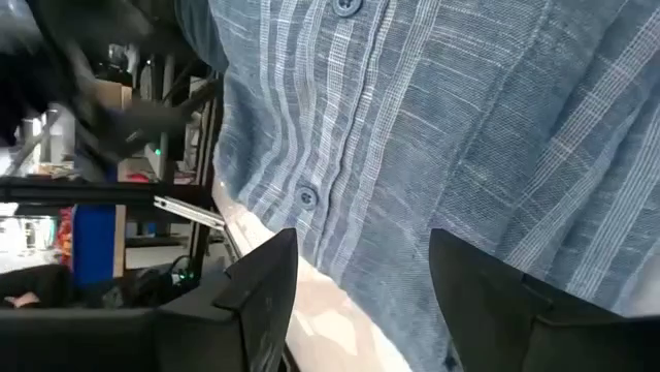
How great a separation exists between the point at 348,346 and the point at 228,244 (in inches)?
14.37

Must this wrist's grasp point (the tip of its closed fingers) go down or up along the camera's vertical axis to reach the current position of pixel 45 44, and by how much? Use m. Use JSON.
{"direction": "up", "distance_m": 0.114}

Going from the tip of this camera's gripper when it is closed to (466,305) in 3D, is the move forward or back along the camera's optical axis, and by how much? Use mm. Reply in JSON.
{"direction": "back", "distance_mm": 28}

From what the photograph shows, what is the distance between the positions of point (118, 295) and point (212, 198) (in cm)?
30.7

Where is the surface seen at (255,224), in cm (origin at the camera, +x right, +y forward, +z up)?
(-11.4, 49.3, -5.3)

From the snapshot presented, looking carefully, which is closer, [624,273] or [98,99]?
[624,273]

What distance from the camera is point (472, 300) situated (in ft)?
0.256

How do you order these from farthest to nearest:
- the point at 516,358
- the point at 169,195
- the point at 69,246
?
the point at 69,246 → the point at 169,195 → the point at 516,358

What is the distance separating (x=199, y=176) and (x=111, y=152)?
0.449 m

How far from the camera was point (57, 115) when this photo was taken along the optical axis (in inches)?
9.37

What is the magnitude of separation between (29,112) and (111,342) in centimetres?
27.4

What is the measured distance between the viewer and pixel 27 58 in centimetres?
21.8

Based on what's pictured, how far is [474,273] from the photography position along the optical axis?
0.252 feet

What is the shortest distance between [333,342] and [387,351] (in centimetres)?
7.5

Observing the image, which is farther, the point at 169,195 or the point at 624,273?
the point at 169,195

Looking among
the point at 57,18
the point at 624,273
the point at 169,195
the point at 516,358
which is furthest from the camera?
the point at 169,195

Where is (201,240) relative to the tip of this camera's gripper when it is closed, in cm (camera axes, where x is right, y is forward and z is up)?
(-30.2, 63.0, -9.6)

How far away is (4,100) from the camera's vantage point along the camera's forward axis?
0.213m

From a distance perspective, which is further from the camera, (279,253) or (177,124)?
(177,124)

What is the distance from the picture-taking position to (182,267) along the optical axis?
2.570 feet

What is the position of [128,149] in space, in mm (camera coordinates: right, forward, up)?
(-166, 268, 32)

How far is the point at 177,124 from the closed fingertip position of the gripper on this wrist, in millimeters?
237

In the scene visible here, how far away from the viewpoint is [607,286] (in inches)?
5.02

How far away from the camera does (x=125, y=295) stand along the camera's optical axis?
27.88 inches

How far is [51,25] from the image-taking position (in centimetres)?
21.3

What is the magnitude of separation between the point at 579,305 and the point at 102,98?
0.986 ft

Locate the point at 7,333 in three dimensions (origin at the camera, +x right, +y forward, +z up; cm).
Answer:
(-3.3, 3.3, -1.4)
